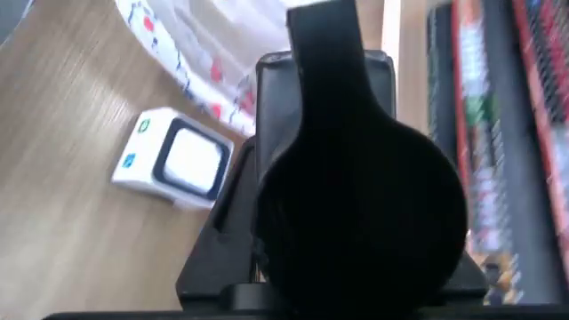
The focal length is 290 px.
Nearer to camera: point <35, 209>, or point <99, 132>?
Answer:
point <35, 209>
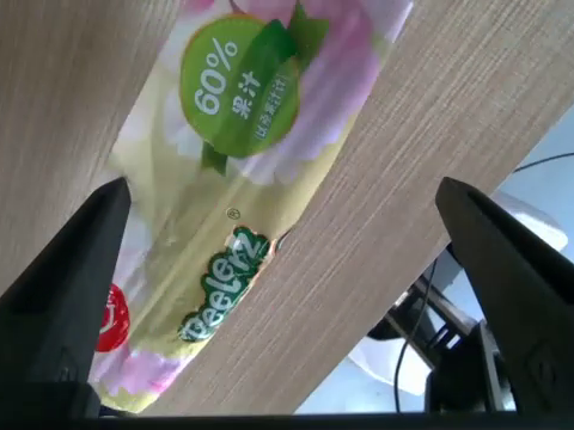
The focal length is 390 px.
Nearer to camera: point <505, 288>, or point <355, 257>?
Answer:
point <505, 288>
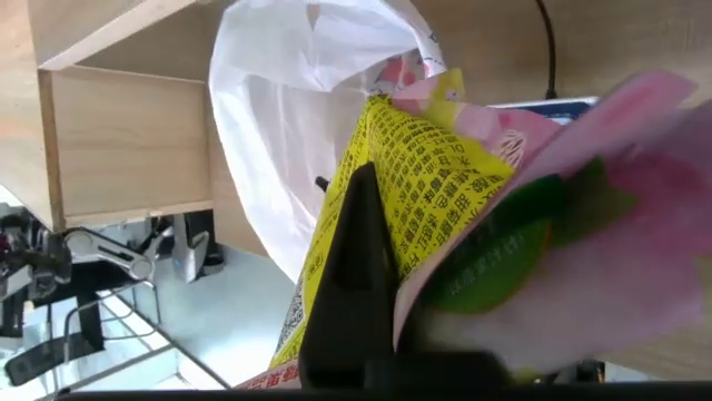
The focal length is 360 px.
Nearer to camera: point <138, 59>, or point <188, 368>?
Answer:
point <138, 59>
